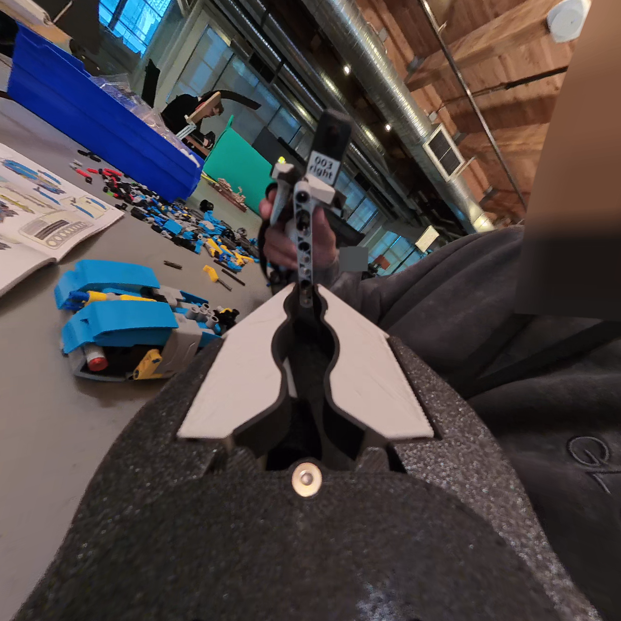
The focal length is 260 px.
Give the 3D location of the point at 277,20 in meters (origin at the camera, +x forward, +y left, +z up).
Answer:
(4.208, 0.530, 4.678)

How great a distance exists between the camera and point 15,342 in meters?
0.152

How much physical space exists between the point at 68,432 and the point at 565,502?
0.977 feet

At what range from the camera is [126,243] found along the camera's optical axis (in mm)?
318

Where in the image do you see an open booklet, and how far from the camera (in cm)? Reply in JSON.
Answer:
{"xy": [40, 218], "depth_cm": 22.6}

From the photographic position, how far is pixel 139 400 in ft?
0.574

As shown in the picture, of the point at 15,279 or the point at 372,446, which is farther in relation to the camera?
the point at 15,279

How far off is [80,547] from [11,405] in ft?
0.447

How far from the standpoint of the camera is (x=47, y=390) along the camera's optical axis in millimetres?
144

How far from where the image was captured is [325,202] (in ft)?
0.838

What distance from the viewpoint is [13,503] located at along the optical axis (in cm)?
10.6

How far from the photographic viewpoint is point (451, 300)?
1.123ft

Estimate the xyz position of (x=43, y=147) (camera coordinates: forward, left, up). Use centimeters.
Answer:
(36.7, 37.6, 23.0)

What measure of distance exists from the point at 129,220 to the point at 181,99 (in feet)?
8.372

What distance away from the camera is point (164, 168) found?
514 millimetres

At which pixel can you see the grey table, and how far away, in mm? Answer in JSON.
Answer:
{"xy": [50, 437], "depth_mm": 129}

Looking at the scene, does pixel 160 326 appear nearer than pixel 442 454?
No

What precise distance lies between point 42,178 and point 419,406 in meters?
0.445

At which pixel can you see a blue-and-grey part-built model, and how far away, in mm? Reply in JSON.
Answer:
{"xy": [127, 322], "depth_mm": 149}

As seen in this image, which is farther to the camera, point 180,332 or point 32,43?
point 32,43

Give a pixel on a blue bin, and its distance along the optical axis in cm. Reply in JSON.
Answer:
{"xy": [101, 124], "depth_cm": 45.8}
